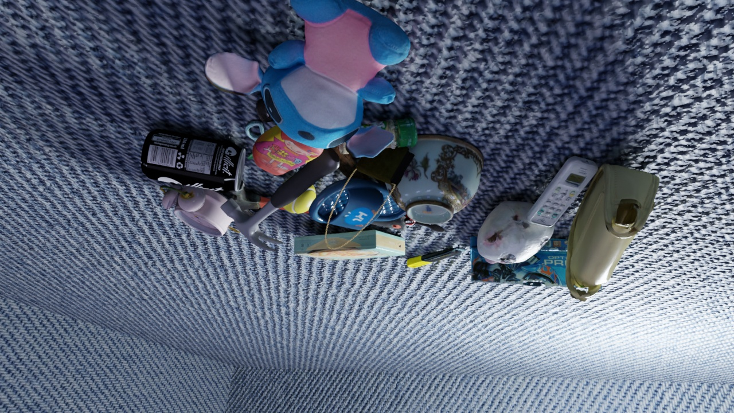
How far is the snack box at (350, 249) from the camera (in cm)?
111.2
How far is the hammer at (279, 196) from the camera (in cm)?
86.7
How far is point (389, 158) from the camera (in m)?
0.751
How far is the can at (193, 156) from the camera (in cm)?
83.4
